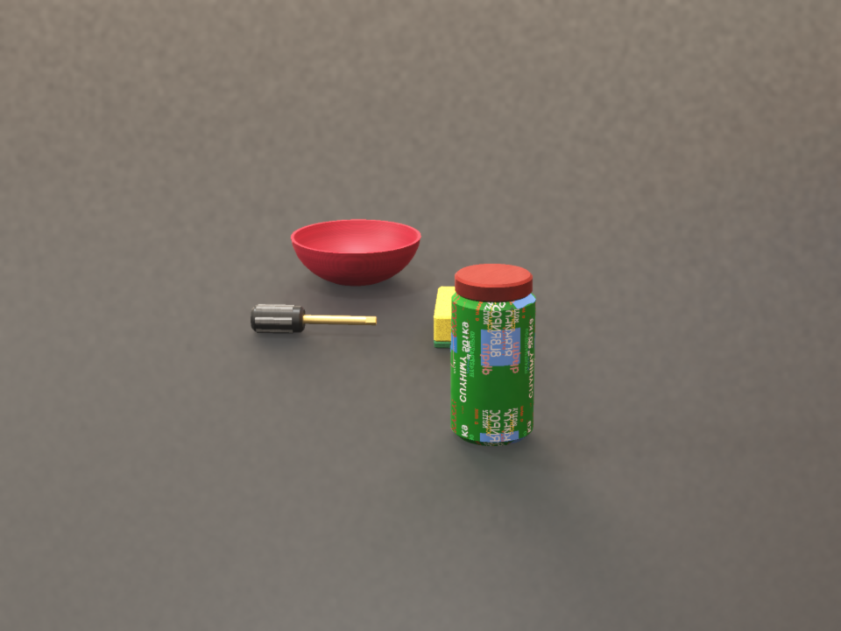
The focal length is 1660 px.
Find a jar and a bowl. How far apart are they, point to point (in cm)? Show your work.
Jar: pixel (492, 354), depth: about 130.4 cm
Bowl: pixel (356, 241), depth: about 183.6 cm
Difference in the image plane: about 17.1 cm
Depth difference = 183.6 - 130.4 = 53.2 cm
Straight-line distance = sqrt(difference in the image plane^2 + depth difference^2) = sqrt(17.1^2 + 53.2^2) = 55.9 cm
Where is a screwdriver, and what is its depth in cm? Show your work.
Position in the image: (296, 319)
Opposite edges: (250, 318), (376, 322)
Apparent span = sqrt((376 - 250)^2 + (322 - 318)^2) = 126 px
True span: about 12.1 cm
Distance = focal length * true span / apparent span = 1660 * 12.1 / 126 = 159.4 cm
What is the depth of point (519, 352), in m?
1.311
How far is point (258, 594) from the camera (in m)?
1.091
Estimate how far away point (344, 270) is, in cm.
172.1
